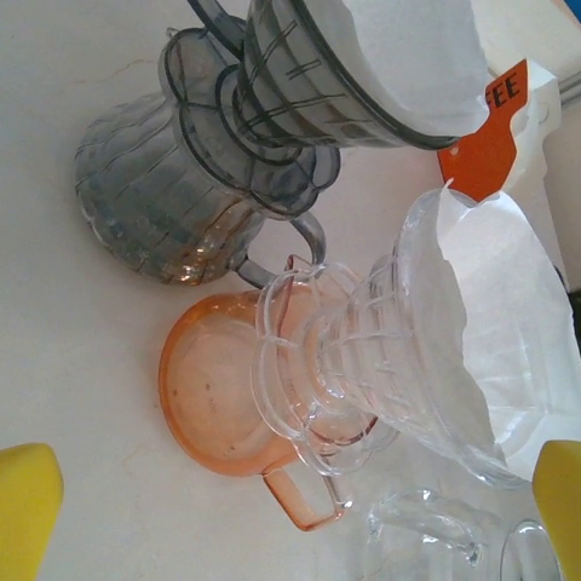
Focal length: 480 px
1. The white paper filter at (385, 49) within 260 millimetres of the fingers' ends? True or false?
true
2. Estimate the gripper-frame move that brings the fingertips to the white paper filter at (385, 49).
right: 26 millimetres, up: 76 millimetres and forward: 86 millimetres
